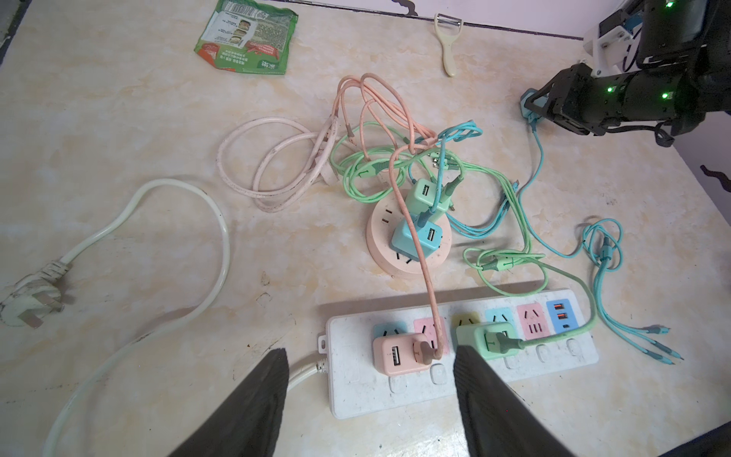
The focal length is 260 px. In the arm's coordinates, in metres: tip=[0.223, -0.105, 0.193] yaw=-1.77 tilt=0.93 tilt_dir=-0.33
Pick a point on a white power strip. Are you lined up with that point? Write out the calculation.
White power strip: at (355, 395)
Spot straight below the gripper: (336, 355)
Gap right in the picture ≈ 0.018 m
Gap up in the picture ≈ -0.029 m
Picture right, in the arm's axes = (cos(yaw), sin(yaw)) = (cos(-1.77), sin(-1.77)) = (-0.198, -0.980)
Picture up, in the arm's axes = (-sin(yaw), cos(yaw)) = (0.980, -0.198)
Move = gap right × picture right + gap up × picture up = 0.018 × (-0.198, -0.980) + (-0.029) × (0.980, -0.198) = (-0.032, -0.012) m
New position = tip + move = (0.223, -0.105) + (-0.032, -0.012) = (0.191, -0.117) m
Distance to move = √((-0.032)² + (-0.012)²) = 0.034 m
Lined up (within 0.02 m)? 0.034 ≥ 0.02, so no
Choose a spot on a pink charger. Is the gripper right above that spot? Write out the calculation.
Pink charger: at (396, 354)
Spot straight below the gripper: (336, 355)
Gap right in the picture ≈ 0.045 m
Gap up in the picture ≈ 0.001 m
Picture right, in the arm's axes = (cos(yaw), sin(yaw)) = (cos(-1.77), sin(-1.77)) = (-0.198, -0.980)
Picture up, in the arm's axes = (-sin(yaw), cos(yaw)) = (0.980, -0.198)
Move = gap right × picture right + gap up × picture up = 0.045 × (-0.198, -0.980) + 0.001 × (0.980, -0.198) = (-0.008, -0.044) m
New position = tip + move = (0.223, -0.105) + (-0.008, -0.044) = (0.215, -0.149) m
Distance to move = √((-0.008)² + (-0.044)²) = 0.045 m
Lined up (within 0.02 m)? 0.045 ≥ 0.02, so no
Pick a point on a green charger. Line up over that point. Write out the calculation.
Green charger: at (482, 338)
Spot straight below the gripper: (336, 355)
Gap right in the picture ≈ 0.122 m
Gap up in the picture ≈ 0.012 m
Picture right, in the arm's axes = (cos(yaw), sin(yaw)) = (cos(-1.77), sin(-1.77)) = (-0.198, -0.980)
Picture up, in the arm's axes = (-sin(yaw), cos(yaw)) = (0.980, -0.198)
Move = gap right × picture right + gap up × picture up = 0.122 × (-0.198, -0.980) + 0.012 × (0.980, -0.198) = (-0.012, -0.122) m
New position = tip + move = (0.223, -0.105) + (-0.012, -0.122) = (0.211, -0.227) m
Distance to move = √((-0.012)² + (-0.122)²) = 0.123 m
Lined up before moving (within 0.02 m)? 0.123 ≥ 0.02, so no
